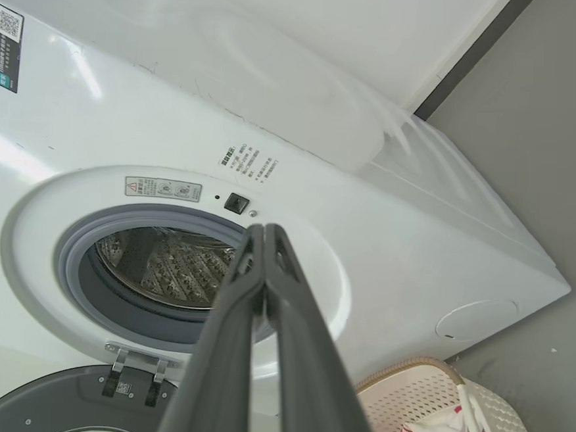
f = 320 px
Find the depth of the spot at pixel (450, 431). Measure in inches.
approx. 20.8 inches
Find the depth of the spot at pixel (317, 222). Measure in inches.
approx. 13.8 inches
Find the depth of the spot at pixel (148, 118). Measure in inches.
approx. 10.6 inches
